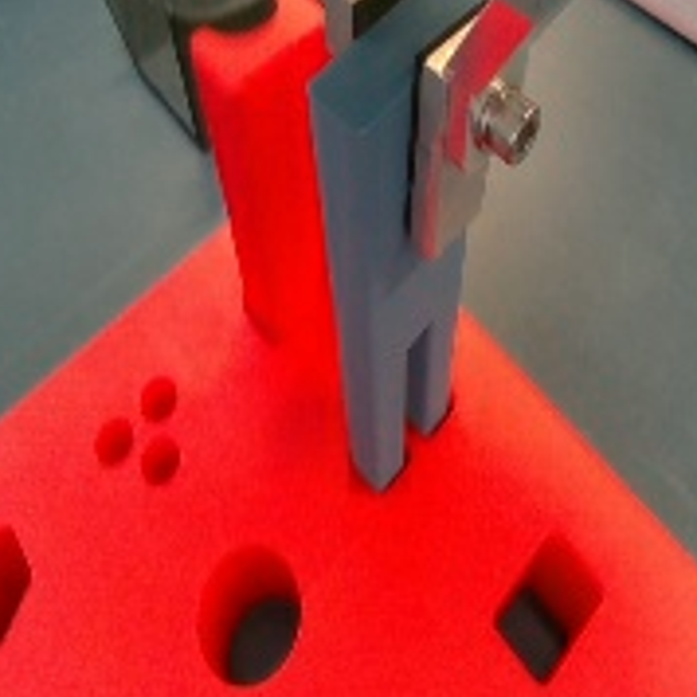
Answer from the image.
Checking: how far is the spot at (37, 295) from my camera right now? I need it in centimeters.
33.4 cm.

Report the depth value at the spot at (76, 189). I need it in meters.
0.366 m.

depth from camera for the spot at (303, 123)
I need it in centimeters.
19.6 cm.

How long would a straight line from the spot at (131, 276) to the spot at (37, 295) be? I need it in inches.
2.0 in.

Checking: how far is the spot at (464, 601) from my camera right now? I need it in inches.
8.2 in.

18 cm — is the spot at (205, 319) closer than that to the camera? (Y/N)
N.

